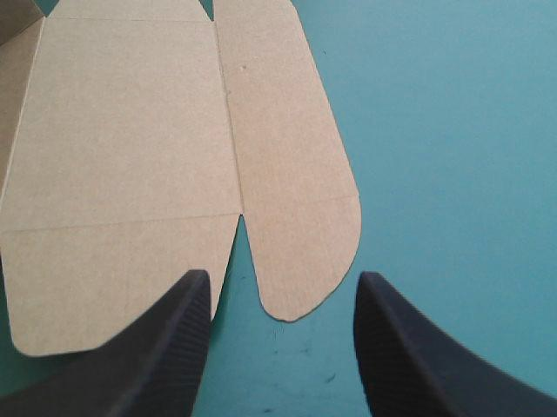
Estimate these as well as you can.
When you look at this picture and think about how far things are from the camera, which would you say is nearer, pixel x=164, y=140 or pixel x=258, y=376?
Answer:
Pixel x=258, y=376
From the camera, how far is pixel x=341, y=78?
Answer:
Roughly 44.3 centimetres
Please identify which of pixel x=446, y=403 and pixel x=104, y=123 is nearest the camera.
Answer:
Pixel x=446, y=403
